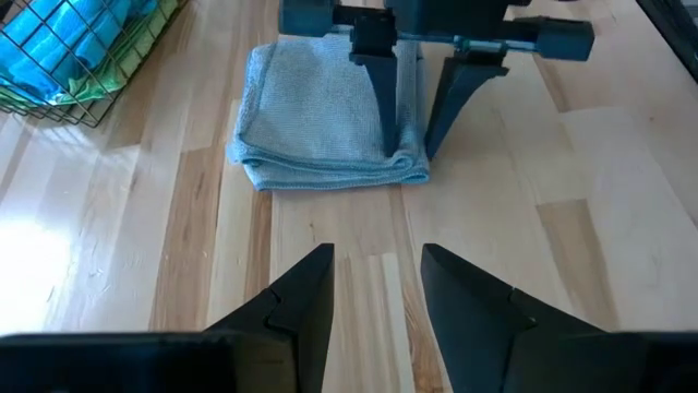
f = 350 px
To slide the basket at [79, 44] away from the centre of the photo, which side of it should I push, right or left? right
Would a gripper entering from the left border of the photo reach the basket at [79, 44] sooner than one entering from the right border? yes
